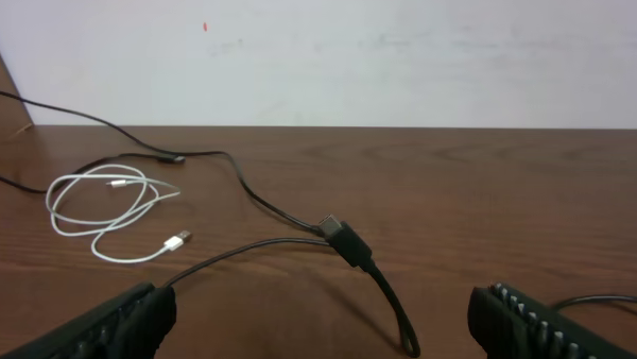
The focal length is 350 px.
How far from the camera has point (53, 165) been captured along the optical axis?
511 mm

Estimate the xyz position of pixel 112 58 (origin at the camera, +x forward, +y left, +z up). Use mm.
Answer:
(579, 345, 201)

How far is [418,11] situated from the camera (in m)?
0.52

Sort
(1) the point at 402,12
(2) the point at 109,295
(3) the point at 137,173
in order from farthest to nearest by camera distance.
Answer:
(1) the point at 402,12, (3) the point at 137,173, (2) the point at 109,295

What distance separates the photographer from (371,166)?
49.5 cm

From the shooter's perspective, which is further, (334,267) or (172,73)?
(172,73)

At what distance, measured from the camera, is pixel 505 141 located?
0.56 m

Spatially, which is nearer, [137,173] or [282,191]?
[282,191]

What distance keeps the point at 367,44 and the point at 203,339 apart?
1.542 ft

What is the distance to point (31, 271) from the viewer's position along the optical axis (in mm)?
330

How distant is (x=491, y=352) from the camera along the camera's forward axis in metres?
0.09

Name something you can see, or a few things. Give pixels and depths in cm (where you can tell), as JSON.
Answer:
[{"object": "white cable", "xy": [118, 183]}, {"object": "black plug", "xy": [343, 242], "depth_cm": 15.1}]

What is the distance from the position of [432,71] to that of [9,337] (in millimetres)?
600

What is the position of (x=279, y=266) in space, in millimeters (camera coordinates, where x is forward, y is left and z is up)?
(331, 37, -83)

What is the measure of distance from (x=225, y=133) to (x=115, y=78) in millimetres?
211

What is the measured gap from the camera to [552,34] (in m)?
0.53

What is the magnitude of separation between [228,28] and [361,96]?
240 millimetres

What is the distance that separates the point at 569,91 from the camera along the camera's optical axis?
569 millimetres
